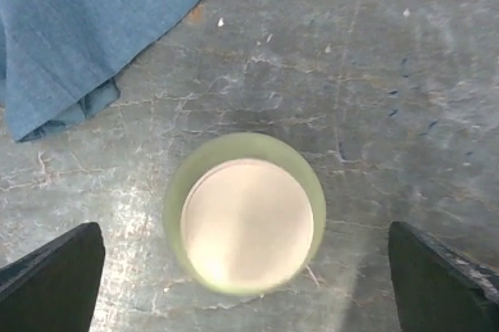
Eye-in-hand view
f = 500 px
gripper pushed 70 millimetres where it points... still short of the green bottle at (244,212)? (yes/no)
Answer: No.
